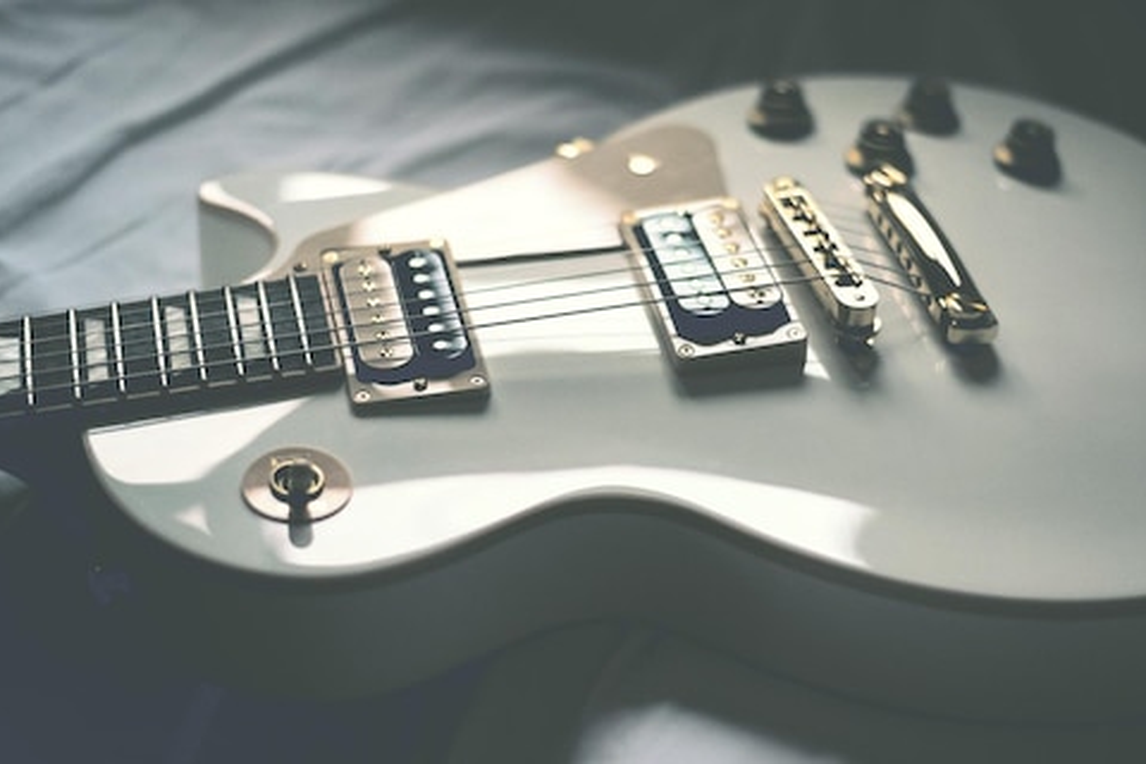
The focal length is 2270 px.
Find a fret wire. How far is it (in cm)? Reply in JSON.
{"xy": [27, 361], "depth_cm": 76.1}
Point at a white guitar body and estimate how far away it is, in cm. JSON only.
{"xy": [803, 481], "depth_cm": 77.3}
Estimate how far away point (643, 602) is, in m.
0.801
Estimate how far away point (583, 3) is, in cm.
109.2
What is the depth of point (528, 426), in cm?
78.3
